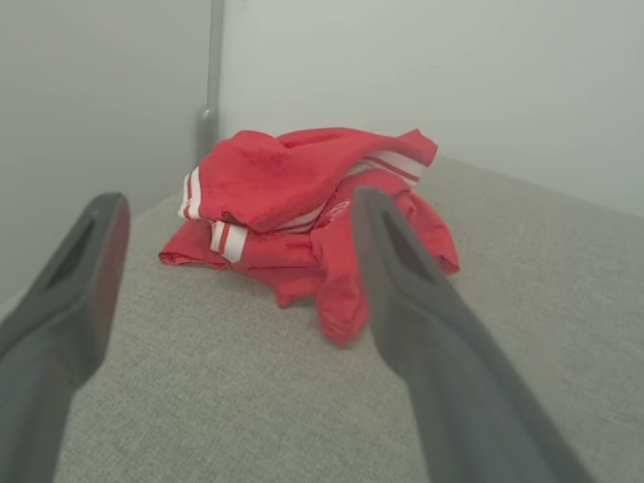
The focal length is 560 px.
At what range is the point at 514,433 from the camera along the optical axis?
67mm

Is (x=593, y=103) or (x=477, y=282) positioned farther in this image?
(x=593, y=103)

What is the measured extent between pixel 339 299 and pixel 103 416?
0.132 metres

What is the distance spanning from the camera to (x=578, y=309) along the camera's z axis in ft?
1.228

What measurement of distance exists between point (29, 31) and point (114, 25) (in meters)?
0.123

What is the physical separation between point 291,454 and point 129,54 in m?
0.596

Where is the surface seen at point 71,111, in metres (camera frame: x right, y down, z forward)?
(-0.308, -0.158, 0.647)

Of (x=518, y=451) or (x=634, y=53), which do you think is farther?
(x=634, y=53)

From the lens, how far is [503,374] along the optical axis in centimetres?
7.4

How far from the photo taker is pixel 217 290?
1.151ft

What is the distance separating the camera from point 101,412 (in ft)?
0.909

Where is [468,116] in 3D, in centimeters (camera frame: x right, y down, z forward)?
(19.0, -16.5, 73.7)

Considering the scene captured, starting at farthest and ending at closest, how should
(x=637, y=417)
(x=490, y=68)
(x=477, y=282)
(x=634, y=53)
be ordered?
(x=490, y=68) → (x=634, y=53) → (x=477, y=282) → (x=637, y=417)

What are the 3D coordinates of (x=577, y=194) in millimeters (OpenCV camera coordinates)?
(313, -61, 721)

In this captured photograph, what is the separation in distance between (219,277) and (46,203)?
42.4 cm

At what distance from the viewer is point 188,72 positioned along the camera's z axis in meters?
0.811

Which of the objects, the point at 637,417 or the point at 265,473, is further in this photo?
the point at 637,417

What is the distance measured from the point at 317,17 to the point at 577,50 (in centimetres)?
33.6

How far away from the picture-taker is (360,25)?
74.3 centimetres

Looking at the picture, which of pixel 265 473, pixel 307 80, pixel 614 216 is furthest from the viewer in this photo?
pixel 307 80

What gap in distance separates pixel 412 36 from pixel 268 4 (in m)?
0.224

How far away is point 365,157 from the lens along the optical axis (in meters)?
0.358

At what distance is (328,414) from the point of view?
0.941ft
